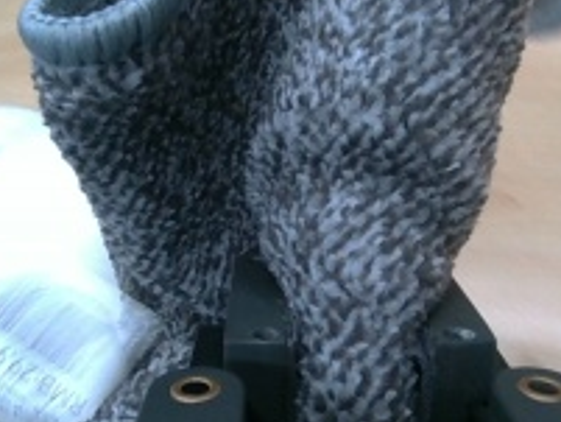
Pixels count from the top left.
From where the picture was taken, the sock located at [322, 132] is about 0.082 m away.
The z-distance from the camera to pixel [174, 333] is 0.106 m.
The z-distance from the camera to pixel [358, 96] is 0.079 m.
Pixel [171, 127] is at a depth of 0.090 m.
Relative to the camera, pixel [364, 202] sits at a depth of 0.080 m.
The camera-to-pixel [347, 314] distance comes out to 0.077 m.
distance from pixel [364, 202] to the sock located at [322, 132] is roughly 0.011 m
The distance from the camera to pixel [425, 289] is 0.079 m.
